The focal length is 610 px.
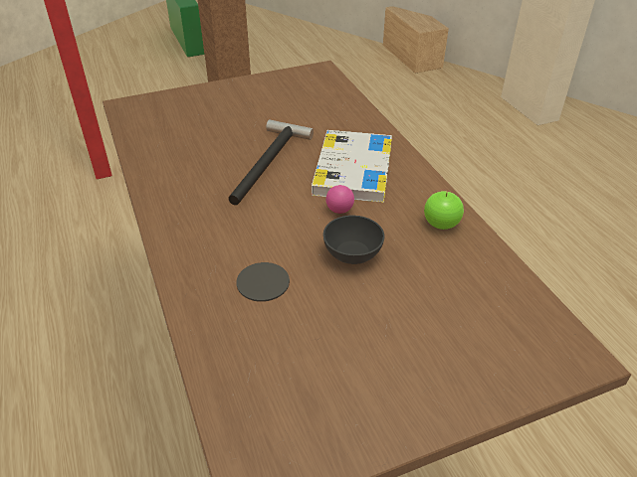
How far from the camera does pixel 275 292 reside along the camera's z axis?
41.51 inches

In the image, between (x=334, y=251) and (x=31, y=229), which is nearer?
(x=334, y=251)

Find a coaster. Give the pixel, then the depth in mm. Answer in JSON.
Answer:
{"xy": [263, 281], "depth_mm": 1074}

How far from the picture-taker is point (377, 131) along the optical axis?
1.458 metres

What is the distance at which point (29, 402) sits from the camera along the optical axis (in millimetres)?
1834

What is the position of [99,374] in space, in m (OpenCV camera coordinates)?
(-0.688, 0.426, 1.913)

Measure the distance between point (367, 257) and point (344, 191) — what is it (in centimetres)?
17.4

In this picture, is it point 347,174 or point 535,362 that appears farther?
point 347,174

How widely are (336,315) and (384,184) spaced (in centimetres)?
35.2

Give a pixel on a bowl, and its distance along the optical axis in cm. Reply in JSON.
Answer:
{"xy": [353, 238], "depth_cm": 115.5}

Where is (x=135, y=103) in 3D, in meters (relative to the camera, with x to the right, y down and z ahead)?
(-0.465, -0.344, 1.555)

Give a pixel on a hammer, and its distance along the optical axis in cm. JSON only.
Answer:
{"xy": [269, 155], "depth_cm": 133.8}

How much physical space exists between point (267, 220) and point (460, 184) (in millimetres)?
1643

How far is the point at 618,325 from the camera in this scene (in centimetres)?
206.8

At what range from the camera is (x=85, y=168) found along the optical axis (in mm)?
2754

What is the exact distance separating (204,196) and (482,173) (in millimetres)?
1770

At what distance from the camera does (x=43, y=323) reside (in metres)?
2.068

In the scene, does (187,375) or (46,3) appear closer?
(187,375)

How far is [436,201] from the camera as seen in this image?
3.778 feet

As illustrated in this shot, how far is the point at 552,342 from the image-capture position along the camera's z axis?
3.213 feet

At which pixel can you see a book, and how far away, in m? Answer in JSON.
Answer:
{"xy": [353, 164], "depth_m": 1.309}
